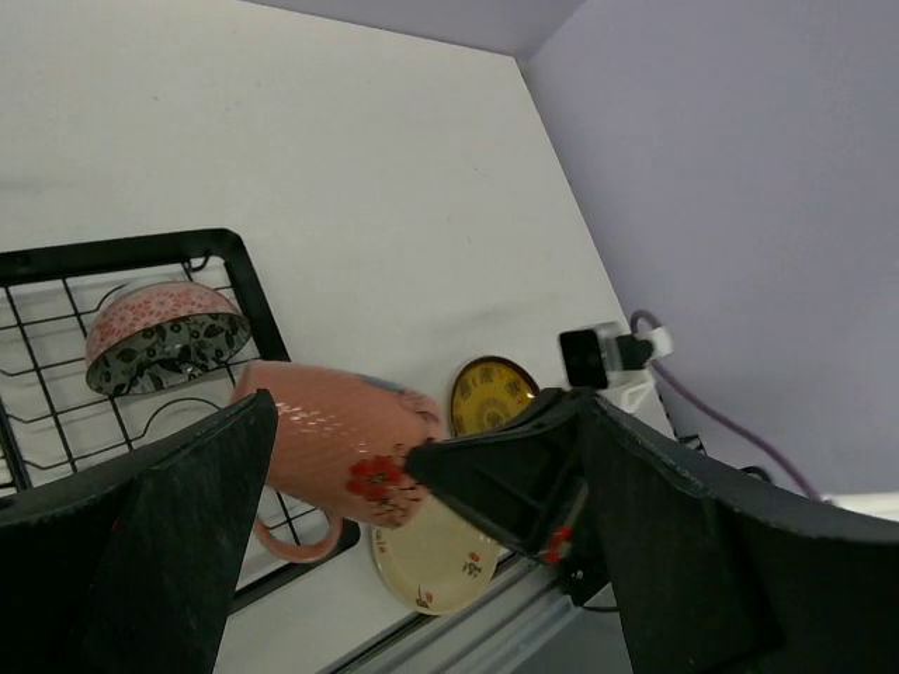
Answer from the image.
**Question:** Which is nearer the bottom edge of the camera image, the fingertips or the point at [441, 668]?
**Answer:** The point at [441, 668] is closer to the bottom edge than the fingertips.

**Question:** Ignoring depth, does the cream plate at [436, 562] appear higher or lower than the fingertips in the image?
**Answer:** In the image, the cream plate at [436, 562] appears lower than the fingertips.

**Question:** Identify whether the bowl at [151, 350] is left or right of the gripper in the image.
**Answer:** From what I can see, left.

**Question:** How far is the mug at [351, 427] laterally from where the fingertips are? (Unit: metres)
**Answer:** Roughly 0.043 metres to the left.

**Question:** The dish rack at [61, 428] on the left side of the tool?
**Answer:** Yes.

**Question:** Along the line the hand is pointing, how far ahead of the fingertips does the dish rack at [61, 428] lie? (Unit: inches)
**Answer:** It's 4.8 inches.

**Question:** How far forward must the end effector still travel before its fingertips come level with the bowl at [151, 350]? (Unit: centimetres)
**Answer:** Roughly 19.2 centimetres.

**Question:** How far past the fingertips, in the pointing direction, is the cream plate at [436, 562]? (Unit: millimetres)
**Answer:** About 96 millimetres, forward only.

